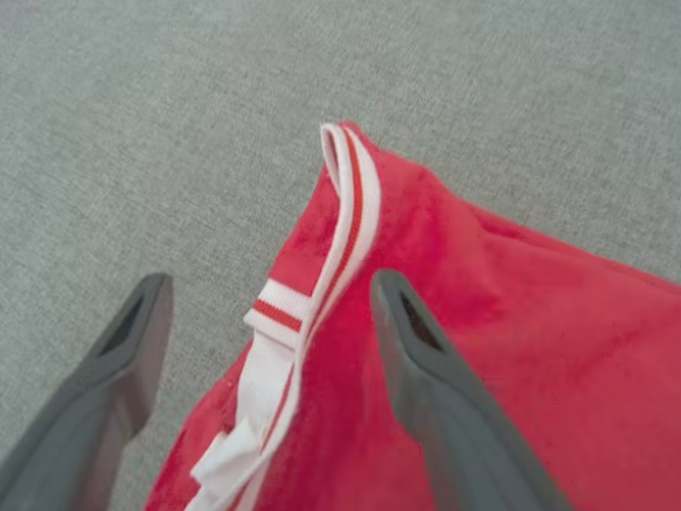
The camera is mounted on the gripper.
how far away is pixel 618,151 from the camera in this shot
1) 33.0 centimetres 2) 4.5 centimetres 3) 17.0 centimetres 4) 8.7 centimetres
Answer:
3)
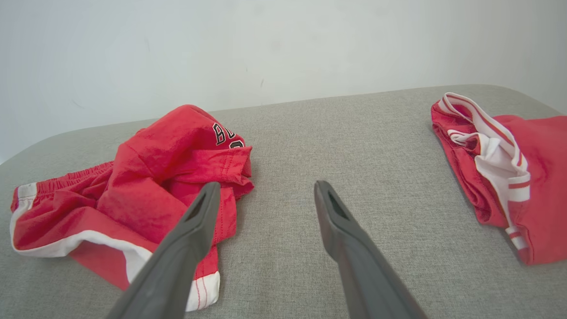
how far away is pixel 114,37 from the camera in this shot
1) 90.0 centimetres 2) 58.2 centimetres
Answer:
2)
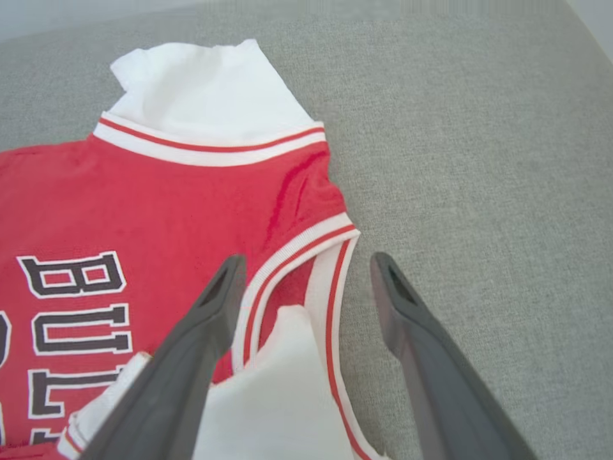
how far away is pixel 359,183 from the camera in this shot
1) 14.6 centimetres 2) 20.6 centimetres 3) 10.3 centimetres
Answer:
2)
